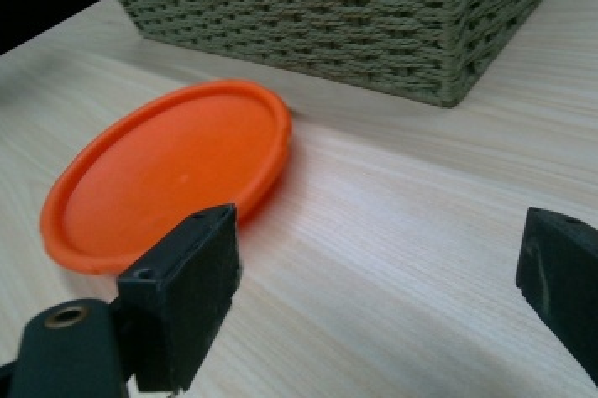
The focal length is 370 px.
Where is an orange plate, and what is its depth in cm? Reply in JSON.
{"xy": [190, 157], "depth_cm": 23.4}
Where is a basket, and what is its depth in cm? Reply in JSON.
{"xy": [409, 46], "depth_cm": 19.8}
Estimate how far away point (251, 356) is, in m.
0.147
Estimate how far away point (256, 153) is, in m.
0.217
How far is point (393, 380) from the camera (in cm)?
12.9
